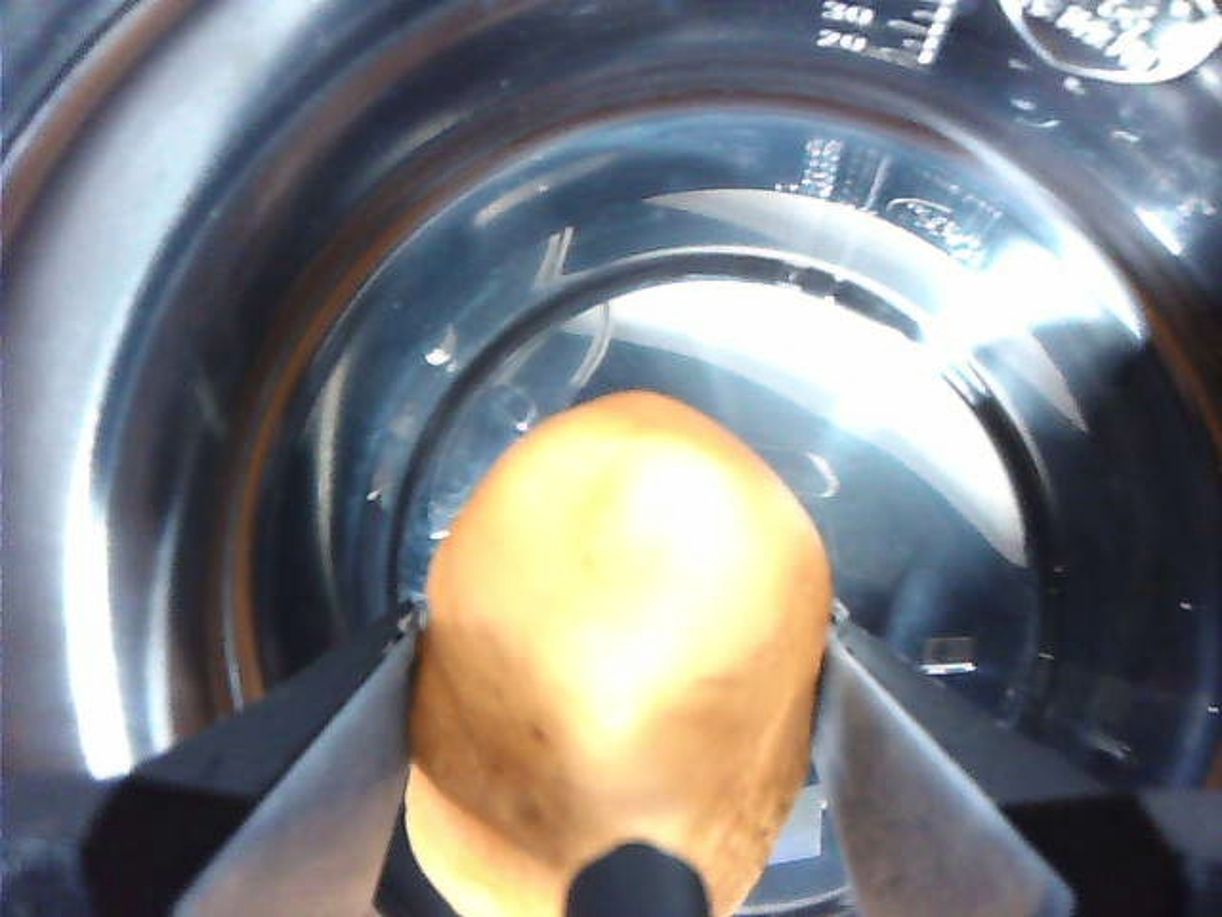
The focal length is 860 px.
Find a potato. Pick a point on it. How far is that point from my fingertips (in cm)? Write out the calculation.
Where the fingertips would meet: at (625, 621), depth ~ 13.4 cm
Potato: at (621, 633), depth ~ 9.6 cm
Ahead = object depth - fingertip depth = 9.6 - 13.4 = -3.8 cm
Right of the fingertips ~ 0.0 cm
Down from the fingertips ~ -0.6 cm
Distance = sqrt(ahead**2 + right**2 + down**2) = sqrt((-3.8)**2 + 0.0**2 + (-0.6)**2) = 3.8 cm
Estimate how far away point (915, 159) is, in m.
0.162
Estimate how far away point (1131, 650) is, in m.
0.173
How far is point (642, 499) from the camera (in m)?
0.105
